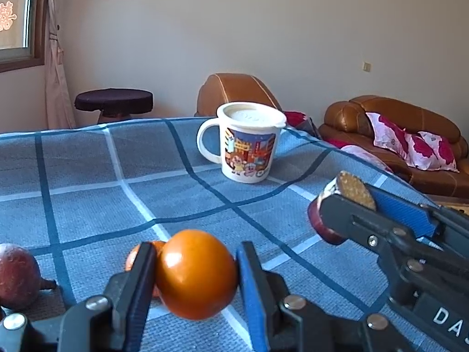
- Would a 0.018 m gap between the fingers be too small for the orange at pixel 197,271?
- yes
- Compared to the white printed mug at pixel 251,128, is the orange at pixel 197,271 down or up on screen?
- down
- When the orange at pixel 197,271 is the comparison point, does the white printed mug at pixel 251,128 sit farther from the camera or closer to it?
- farther
